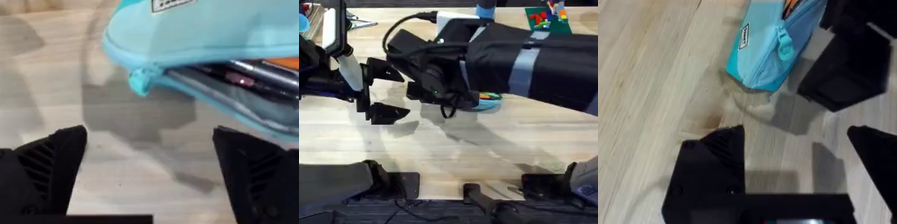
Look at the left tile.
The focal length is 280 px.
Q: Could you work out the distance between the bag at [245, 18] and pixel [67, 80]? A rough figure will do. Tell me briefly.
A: approx 18cm
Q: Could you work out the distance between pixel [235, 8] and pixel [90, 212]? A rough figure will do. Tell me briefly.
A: approx 27cm
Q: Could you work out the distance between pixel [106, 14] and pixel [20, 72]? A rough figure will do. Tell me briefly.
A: approx 11cm
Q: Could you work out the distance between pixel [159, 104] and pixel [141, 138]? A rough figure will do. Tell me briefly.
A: approx 4cm
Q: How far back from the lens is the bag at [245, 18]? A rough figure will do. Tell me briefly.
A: Around 19cm.
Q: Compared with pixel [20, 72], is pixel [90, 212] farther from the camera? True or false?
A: True.
